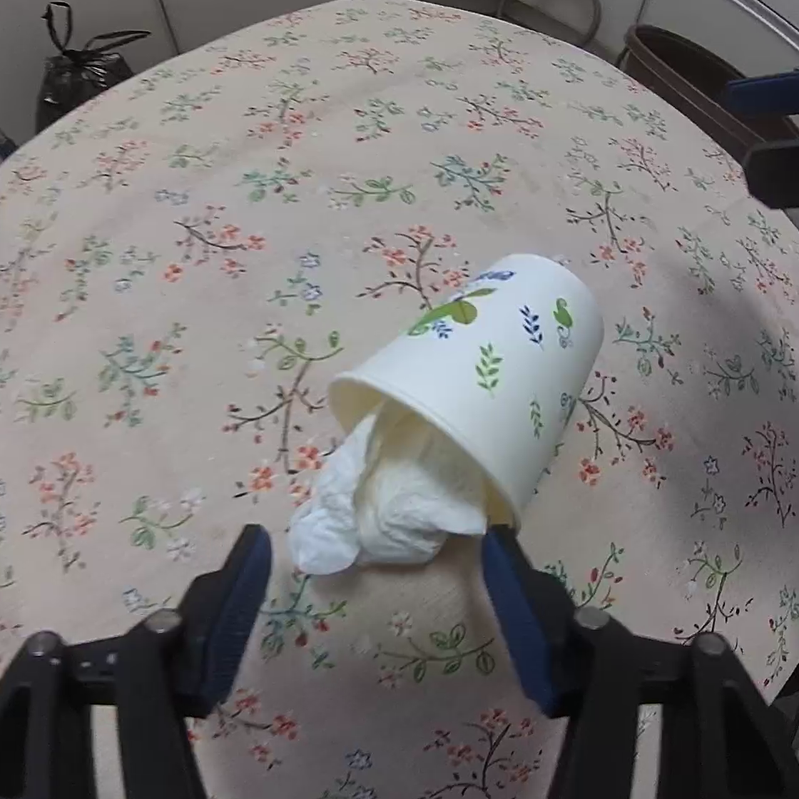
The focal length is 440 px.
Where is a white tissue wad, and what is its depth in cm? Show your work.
Pixel: (399, 486)
Edges: (376, 408), (392, 563)
Size in the image = √((392 - 376)² + (563 - 408)²) = 156 px
True size ≈ 4.5 cm
Distance from the camera = focal length × true size / size in the image = 440 × 4.5 / 156 = 12.7 cm
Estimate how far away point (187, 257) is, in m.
0.20
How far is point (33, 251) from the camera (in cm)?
19.8
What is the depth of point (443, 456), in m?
0.12
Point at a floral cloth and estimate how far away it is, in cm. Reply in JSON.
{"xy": [233, 225], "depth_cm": 20.0}
